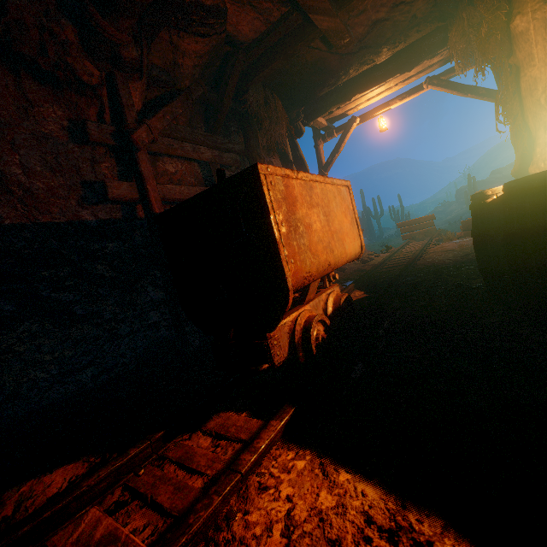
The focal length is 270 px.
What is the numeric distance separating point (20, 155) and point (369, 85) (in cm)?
643

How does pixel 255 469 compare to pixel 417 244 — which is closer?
pixel 255 469

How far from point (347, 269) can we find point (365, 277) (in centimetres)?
216

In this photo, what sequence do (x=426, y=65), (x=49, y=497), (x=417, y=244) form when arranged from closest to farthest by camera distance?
(x=49, y=497), (x=426, y=65), (x=417, y=244)

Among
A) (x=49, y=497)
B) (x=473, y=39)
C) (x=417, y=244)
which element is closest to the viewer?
(x=49, y=497)

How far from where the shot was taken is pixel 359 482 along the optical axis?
100 centimetres

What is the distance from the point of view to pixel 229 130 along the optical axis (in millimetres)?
5766

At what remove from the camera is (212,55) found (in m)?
4.30

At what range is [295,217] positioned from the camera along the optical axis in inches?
66.6

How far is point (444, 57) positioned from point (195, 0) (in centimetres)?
652

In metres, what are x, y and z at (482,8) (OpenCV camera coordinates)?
(2.57, -3.26, 3.36)

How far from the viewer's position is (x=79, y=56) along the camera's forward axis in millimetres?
3051

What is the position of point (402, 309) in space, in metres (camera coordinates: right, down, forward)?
(1.41, 0.40, 2.98)

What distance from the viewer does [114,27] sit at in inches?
112

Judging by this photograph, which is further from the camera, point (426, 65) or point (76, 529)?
point (426, 65)

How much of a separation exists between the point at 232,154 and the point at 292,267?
437cm

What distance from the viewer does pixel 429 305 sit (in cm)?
283

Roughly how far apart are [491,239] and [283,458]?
90.7 inches

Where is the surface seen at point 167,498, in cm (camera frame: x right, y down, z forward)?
(-48, 102, 124)

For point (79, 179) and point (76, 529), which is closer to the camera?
point (76, 529)

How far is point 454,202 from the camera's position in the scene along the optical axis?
35031 millimetres

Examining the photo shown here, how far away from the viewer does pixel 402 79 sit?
23.7 feet

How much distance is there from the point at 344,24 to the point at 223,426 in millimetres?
5481
